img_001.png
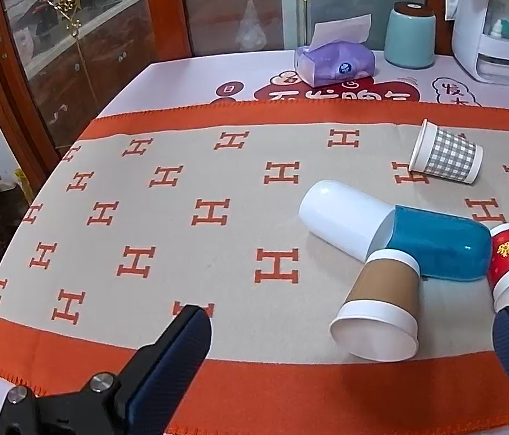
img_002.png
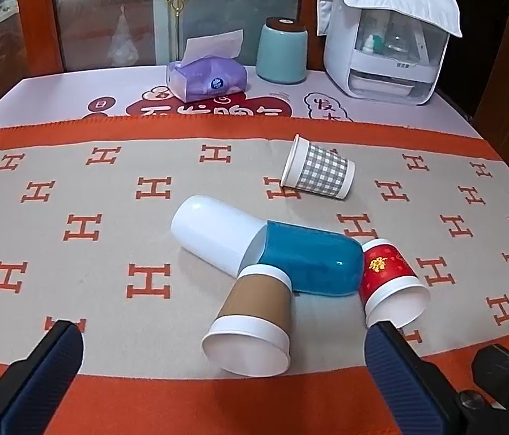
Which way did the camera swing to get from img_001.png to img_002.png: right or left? Right.
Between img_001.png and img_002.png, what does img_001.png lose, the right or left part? Right.
